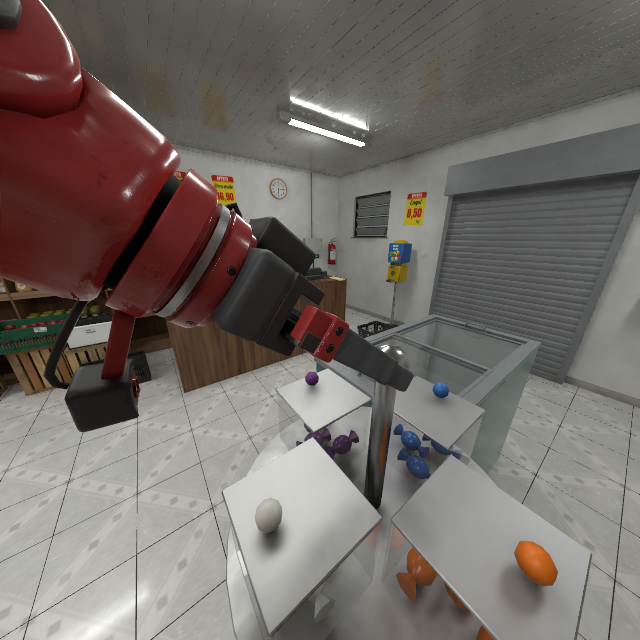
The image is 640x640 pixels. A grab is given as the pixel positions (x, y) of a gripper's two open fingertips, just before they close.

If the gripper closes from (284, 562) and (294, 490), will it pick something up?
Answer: No

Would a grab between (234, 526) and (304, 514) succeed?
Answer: Yes

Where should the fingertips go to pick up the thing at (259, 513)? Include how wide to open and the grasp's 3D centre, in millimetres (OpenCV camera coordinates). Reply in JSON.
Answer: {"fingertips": [[243, 532], [293, 514]], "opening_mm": 43, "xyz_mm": [-44, 175, 198]}

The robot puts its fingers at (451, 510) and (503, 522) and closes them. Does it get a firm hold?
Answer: No

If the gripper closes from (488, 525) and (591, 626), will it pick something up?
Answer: Yes

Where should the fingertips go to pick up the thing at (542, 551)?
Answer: [[496, 538], [573, 608]]

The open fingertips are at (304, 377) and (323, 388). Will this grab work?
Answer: Yes

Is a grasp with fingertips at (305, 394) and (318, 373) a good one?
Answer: Yes

